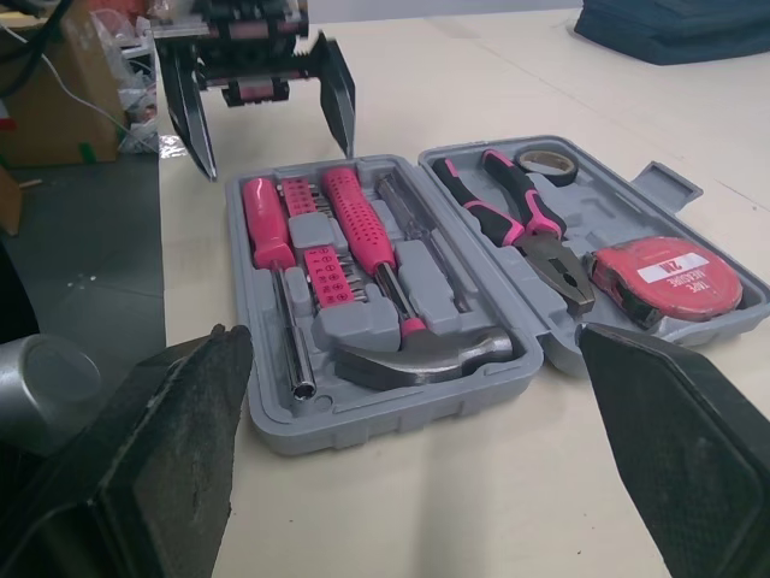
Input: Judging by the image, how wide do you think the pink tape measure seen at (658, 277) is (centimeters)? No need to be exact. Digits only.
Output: 6
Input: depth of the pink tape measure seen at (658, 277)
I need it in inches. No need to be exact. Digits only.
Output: 9
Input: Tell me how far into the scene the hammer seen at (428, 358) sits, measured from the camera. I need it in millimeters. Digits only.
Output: 193
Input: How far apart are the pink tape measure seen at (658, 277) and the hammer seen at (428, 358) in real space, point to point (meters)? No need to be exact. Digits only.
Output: 0.12
